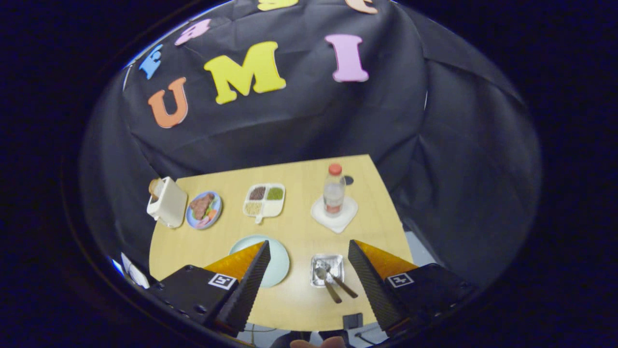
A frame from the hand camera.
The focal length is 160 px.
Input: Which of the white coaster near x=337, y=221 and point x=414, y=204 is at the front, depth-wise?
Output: The white coaster near x=337, y=221 is closer.
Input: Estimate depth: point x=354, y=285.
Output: Approximately 0.300 m.
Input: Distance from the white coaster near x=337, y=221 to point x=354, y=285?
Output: That's roughly 0.243 m.
